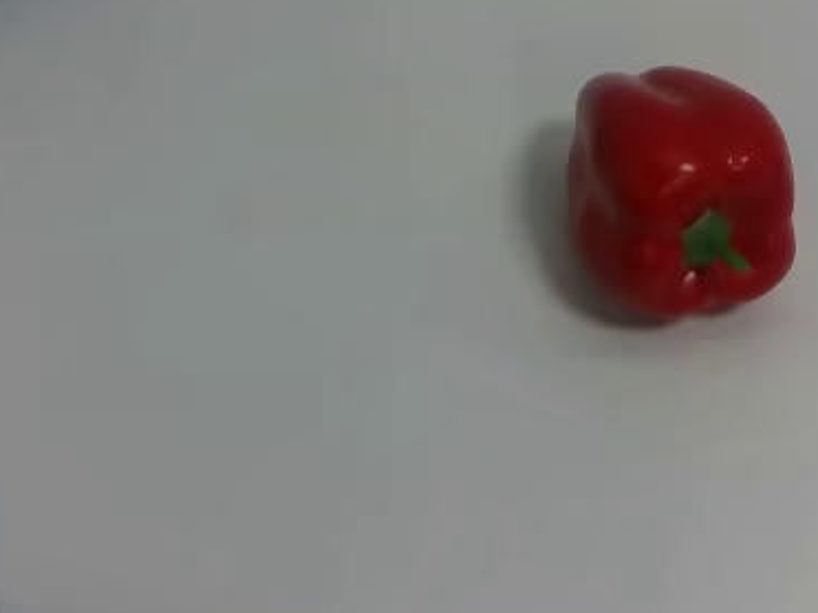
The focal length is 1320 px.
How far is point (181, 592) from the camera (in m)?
0.396
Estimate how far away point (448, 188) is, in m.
0.495
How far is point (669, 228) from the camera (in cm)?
42.4
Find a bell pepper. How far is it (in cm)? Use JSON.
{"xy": [680, 159], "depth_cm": 42.2}
